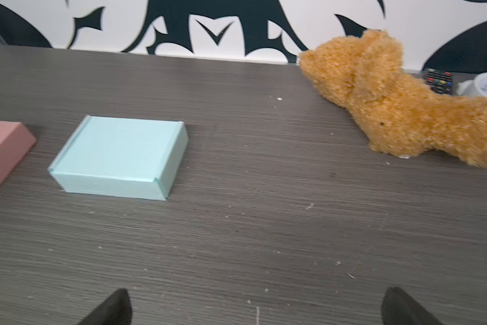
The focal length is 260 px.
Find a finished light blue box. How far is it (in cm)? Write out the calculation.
Position in the image: (121, 156)
Endpoints: (60, 151), (180, 161)
Apparent size = √((180 - 60)² + (161 - 151)²) = 120 px
Physical size ≈ 16.3 cm
Distance from the camera = focal length · physical size / apparent size = 260 · 16.3 / 120 = 35.3 cm
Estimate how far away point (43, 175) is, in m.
0.387
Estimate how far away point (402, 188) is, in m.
0.351
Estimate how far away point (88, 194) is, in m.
0.364
